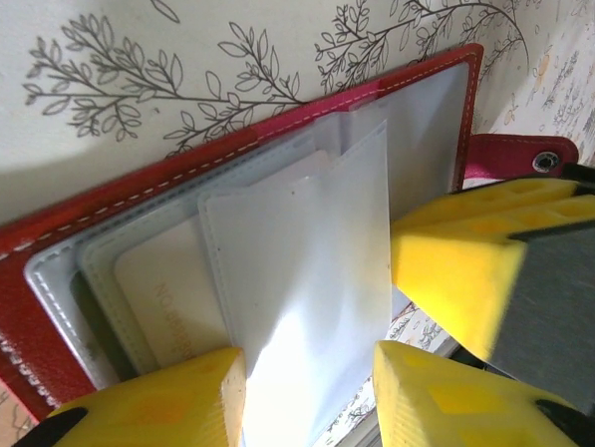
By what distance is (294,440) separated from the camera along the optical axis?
0.129 m

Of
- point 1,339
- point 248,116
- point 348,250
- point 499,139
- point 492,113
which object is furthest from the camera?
point 492,113

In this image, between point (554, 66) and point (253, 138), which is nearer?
point (253, 138)

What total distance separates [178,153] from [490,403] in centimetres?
7.1

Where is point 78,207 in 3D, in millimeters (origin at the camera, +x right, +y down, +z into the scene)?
(-35, -3, 63)

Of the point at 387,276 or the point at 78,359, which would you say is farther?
the point at 387,276

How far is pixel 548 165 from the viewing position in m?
0.154

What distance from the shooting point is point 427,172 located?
0.144m

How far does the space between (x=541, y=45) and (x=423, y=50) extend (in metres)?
0.121

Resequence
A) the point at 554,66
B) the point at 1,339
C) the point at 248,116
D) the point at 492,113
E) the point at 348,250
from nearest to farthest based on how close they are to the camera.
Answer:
the point at 1,339, the point at 248,116, the point at 348,250, the point at 492,113, the point at 554,66

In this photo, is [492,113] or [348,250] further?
[492,113]

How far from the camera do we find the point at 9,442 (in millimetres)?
71

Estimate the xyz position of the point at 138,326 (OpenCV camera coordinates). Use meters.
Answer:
(-0.031, 0.020, 0.076)

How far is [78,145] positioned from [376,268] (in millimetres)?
89

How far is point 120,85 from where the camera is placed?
62 mm

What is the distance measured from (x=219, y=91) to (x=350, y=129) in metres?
0.040

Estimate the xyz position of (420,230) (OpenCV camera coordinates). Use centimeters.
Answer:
(3.7, 0.2, 11.6)

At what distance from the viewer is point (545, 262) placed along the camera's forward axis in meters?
0.095

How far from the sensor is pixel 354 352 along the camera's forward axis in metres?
0.135

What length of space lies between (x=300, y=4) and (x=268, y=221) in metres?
0.046

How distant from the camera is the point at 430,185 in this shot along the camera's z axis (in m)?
0.149

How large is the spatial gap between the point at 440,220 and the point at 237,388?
3.13 inches

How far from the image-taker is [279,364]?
0.352ft
